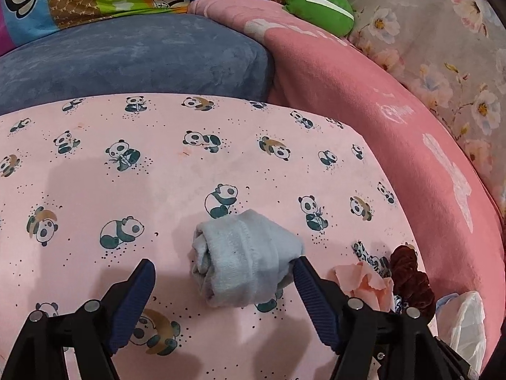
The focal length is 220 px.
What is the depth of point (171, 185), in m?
0.17
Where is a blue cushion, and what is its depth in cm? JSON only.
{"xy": [127, 61], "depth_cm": 29.6}
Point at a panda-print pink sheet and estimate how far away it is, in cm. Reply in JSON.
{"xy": [84, 189], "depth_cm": 14.8}
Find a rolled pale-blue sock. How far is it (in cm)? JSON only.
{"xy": [243, 257], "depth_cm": 10.6}
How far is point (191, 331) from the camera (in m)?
0.12
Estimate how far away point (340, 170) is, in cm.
22.9
